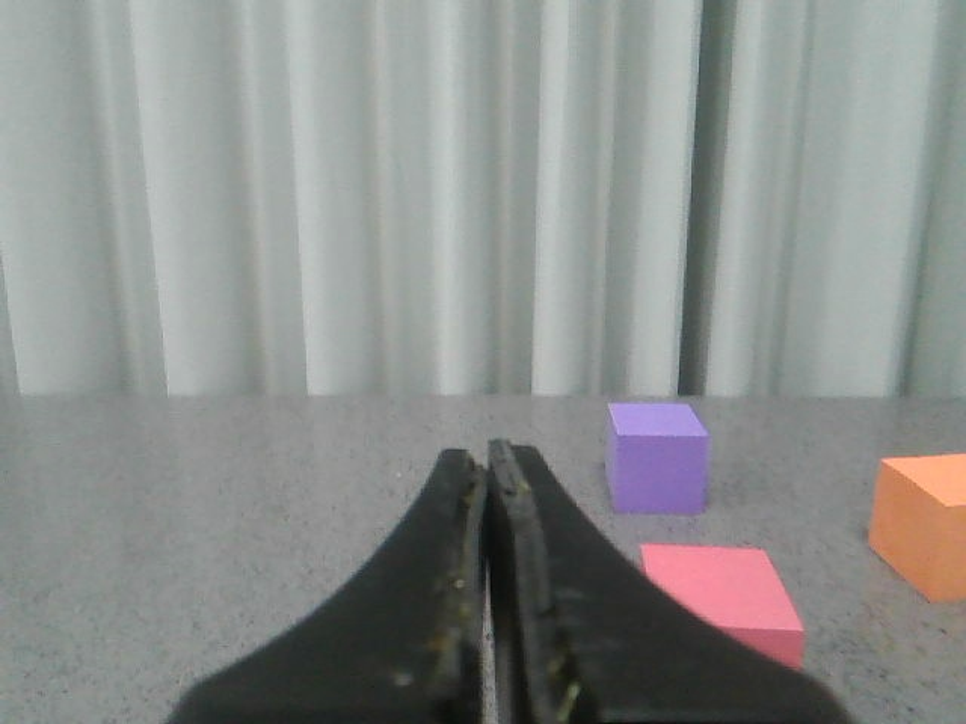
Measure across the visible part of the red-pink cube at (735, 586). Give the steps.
Physical span ≈ 7.1 cm
Opposite edges: (667, 544), (802, 627)
Span in the image = sqrt((802 - 667)^2 + (627 - 544)^2) = 158 px
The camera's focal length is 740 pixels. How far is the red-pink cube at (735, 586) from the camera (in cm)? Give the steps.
Depth = focal length * physical span / span in the image = 740 * 7.1 / 158 = 33.3 cm
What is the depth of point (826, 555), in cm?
46.6
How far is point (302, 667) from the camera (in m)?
0.061
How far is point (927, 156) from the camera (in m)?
0.676
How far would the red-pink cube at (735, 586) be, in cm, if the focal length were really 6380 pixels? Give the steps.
Depth = focal length * physical span / span in the image = 6380 * 7.1 / 158 = 286.7 cm
